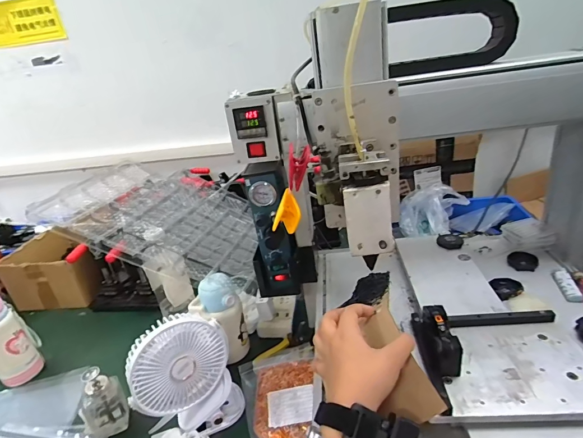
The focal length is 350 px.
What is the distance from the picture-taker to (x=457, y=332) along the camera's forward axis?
1.537 ft

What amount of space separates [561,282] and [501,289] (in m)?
0.09

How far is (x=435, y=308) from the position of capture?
1.487 feet

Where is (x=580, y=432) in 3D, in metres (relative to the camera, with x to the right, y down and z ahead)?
(0.287, 0.211, 0.344)

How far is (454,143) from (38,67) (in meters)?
1.30

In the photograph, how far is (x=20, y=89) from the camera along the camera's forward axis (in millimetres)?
1204

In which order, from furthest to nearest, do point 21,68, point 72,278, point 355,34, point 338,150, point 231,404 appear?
point 21,68
point 72,278
point 231,404
point 338,150
point 355,34

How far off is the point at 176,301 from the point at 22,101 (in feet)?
3.16

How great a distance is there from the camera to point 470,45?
598mm

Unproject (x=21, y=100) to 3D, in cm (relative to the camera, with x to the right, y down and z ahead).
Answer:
(-90.9, -39.8, 121.8)

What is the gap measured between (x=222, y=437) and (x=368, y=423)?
356mm

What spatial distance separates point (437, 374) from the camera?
40.9cm

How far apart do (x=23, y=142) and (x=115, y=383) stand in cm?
107.4

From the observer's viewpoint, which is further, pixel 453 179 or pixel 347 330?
pixel 453 179

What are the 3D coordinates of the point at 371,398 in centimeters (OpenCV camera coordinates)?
(7.5, 16.7, 32.8)

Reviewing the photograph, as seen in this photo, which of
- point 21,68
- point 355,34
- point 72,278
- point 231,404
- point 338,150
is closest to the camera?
point 355,34

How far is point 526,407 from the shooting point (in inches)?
14.20

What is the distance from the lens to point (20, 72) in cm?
117.5

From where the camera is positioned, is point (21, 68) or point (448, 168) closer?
point (448, 168)

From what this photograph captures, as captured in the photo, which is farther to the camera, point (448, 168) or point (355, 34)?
point (448, 168)

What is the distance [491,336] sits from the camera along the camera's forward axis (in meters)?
0.45

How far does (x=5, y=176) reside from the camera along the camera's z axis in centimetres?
132.4

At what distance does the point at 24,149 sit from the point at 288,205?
123.6 centimetres
